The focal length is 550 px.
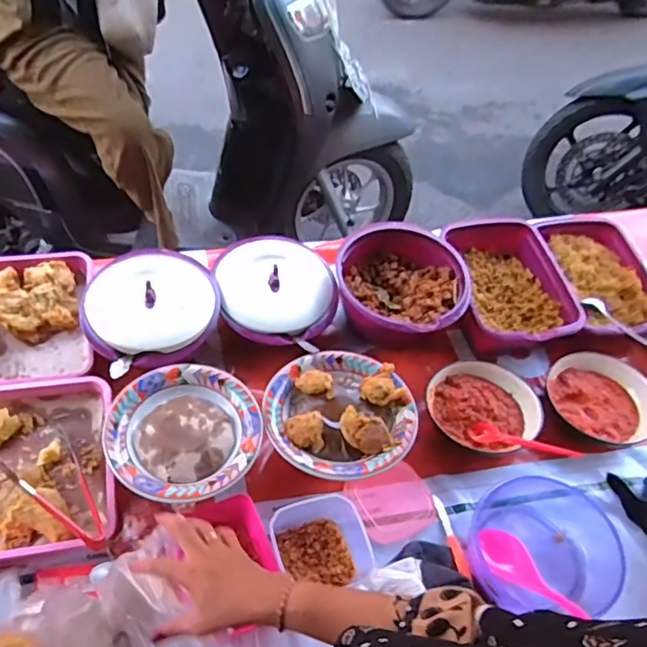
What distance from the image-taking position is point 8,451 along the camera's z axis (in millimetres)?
759

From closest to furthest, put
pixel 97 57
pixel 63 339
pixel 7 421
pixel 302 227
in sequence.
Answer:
1. pixel 7 421
2. pixel 63 339
3. pixel 97 57
4. pixel 302 227

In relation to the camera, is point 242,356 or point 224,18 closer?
point 242,356

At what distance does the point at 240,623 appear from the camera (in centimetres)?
46.6

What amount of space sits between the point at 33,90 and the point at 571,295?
1162 mm

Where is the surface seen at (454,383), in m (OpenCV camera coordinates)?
(0.206, 0.106, 0.912)

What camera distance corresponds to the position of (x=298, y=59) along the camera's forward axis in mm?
1342

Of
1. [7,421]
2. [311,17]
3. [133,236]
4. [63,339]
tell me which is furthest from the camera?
[133,236]

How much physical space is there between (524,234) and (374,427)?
53.2 cm

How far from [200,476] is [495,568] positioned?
41.5cm

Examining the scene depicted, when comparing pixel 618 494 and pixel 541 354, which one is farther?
pixel 541 354

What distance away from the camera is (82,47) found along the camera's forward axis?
4.018 ft

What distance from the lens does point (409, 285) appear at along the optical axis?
100.7 centimetres

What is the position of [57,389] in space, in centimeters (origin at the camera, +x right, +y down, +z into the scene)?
(-42.6, 10.6, 82.3)

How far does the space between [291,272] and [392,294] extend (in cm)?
18.5

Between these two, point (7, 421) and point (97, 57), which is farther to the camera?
point (97, 57)

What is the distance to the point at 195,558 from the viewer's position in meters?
0.518

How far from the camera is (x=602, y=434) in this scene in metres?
0.876

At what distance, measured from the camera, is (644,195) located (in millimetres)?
2018

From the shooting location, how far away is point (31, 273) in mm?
936

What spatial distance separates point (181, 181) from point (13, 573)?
1415 millimetres

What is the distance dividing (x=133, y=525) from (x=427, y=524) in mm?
422

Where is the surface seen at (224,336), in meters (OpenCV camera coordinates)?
(-0.177, 0.029, 0.962)
